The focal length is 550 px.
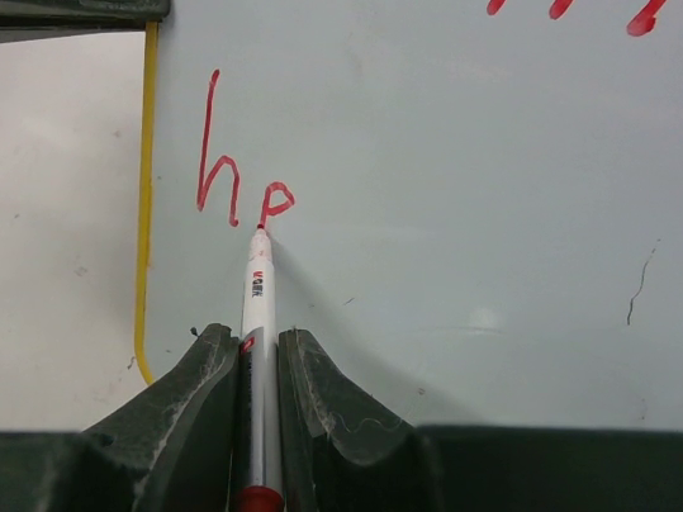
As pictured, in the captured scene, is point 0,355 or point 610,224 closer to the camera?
point 610,224

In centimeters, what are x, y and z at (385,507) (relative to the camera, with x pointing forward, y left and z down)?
(4.1, -0.3, 1.9)

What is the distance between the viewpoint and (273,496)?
0.094 metres

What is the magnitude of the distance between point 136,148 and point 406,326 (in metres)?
0.289

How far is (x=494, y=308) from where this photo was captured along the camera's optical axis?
17.5cm

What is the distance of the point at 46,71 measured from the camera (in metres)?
0.460

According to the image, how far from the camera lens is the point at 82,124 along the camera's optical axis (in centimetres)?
41.8

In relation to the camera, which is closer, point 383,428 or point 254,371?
point 383,428

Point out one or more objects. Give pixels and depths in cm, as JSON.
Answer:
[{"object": "white marker", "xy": [259, 297], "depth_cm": 16.2}]

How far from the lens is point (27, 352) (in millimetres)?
326

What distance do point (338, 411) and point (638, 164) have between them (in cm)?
10.8

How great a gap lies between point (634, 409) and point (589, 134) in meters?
0.077

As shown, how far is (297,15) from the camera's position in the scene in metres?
0.183

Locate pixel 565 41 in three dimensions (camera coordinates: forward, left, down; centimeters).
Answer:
(14.9, -5.6, -5.4)

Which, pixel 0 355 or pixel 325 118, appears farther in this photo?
pixel 0 355

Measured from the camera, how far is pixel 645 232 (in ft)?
0.494

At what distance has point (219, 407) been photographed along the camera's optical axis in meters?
0.087

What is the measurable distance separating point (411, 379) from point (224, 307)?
0.283 feet
